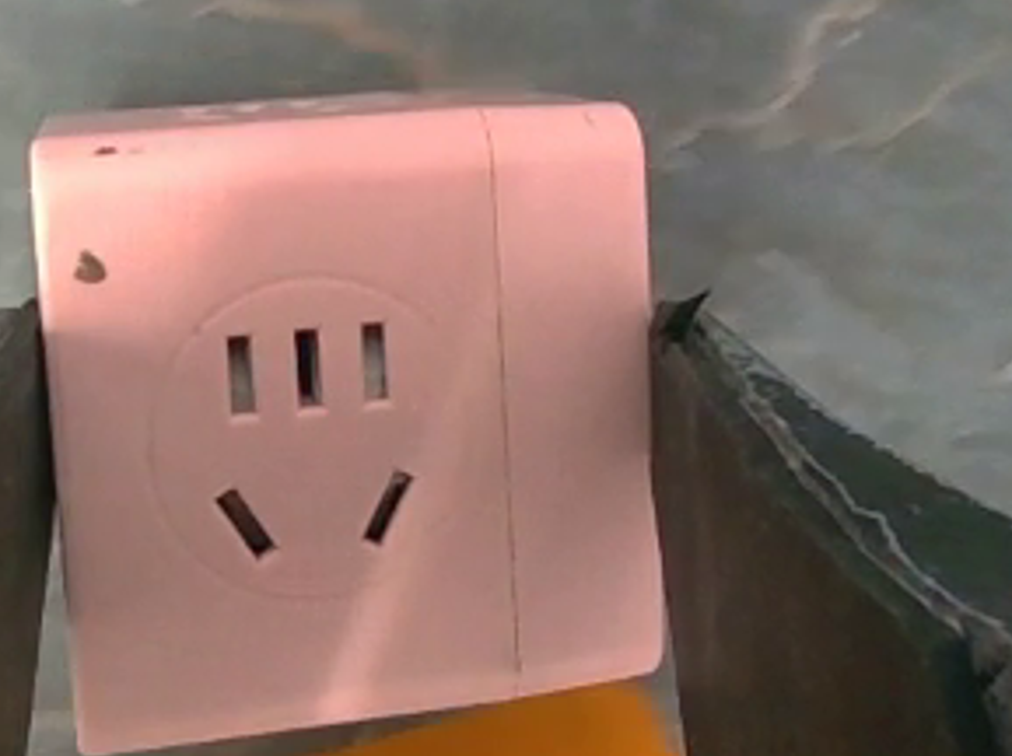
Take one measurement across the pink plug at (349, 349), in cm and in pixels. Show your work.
True size ≈ 5.8 cm
Edge pixels: (331, 105), (377, 715)
Size in the image = √((377 − 331)² + (715 − 105)²) = 612 px
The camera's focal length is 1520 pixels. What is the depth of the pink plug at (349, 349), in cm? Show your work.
Distance = focal length × true size / size in the image = 1520 × 5.8 / 612 = 14.4 cm
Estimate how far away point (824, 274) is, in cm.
21.2
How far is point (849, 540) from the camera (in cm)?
8.8
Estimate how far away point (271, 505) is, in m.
0.140
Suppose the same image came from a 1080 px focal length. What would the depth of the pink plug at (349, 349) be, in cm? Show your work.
Distance = focal length × true size / size in the image = 1080 × 5.8 / 612 = 10.2 cm
